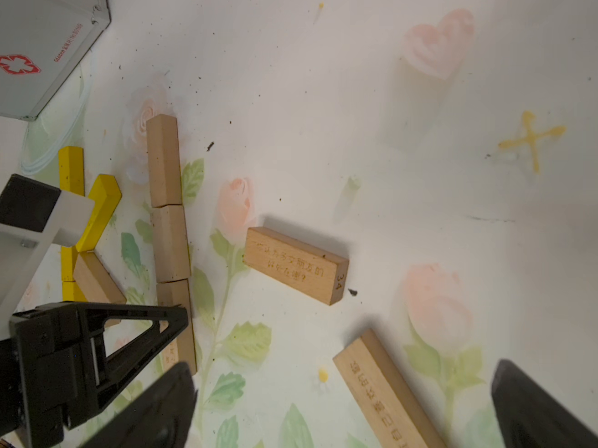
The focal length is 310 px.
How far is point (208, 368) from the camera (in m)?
0.255
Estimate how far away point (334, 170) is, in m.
0.197
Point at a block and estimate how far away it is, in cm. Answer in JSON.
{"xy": [409, 437], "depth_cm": 15.5}
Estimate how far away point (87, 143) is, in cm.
37.2
